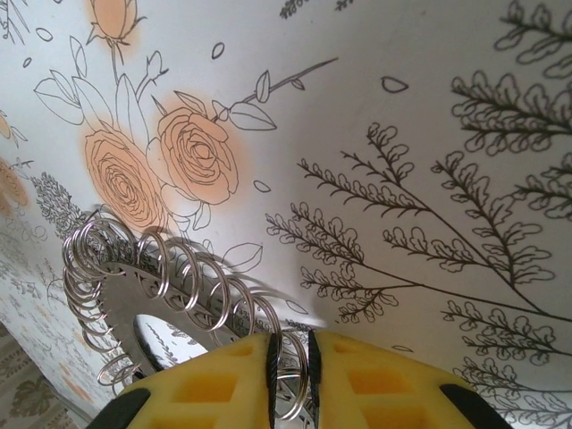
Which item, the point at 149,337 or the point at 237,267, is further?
the point at 149,337

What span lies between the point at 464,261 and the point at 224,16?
63 mm

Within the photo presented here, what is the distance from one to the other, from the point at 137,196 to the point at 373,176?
0.268 feet

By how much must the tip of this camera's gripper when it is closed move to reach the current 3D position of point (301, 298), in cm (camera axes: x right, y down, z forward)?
(0.2, -1.3, 0.1)

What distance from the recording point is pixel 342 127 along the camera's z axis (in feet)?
0.21

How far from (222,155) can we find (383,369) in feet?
0.19

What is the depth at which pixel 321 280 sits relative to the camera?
86 mm

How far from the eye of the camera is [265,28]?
6.1 centimetres

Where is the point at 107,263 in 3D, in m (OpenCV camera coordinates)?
(-0.076, 0.020, 0.145)

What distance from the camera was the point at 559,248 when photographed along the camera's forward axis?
53 millimetres

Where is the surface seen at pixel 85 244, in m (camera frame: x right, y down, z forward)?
(-0.089, 0.013, 0.152)

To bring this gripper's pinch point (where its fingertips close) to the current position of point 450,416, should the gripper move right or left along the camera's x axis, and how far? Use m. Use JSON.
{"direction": "right", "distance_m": 0.024}

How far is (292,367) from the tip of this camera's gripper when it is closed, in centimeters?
2.3

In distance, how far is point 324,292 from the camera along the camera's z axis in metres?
0.09

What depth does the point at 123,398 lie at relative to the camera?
0.06 m

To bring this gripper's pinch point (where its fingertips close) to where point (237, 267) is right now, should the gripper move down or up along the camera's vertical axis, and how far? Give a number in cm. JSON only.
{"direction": "up", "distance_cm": 2.0}

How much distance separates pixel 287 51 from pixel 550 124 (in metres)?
0.04

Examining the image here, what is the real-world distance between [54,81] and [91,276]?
8.9cm

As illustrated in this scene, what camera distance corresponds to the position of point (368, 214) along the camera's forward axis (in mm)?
69

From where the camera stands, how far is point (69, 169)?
13.1 cm

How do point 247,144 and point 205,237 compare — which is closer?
point 247,144

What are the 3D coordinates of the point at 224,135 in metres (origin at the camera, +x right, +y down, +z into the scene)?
(-0.015, -0.018, 0.080)

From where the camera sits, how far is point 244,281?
105mm

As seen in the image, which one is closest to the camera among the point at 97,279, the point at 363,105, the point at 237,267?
the point at 363,105

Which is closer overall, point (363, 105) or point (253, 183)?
point (363, 105)

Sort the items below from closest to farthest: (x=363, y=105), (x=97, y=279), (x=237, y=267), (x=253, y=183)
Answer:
(x=363, y=105), (x=253, y=183), (x=237, y=267), (x=97, y=279)

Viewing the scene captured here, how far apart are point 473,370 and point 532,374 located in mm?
11
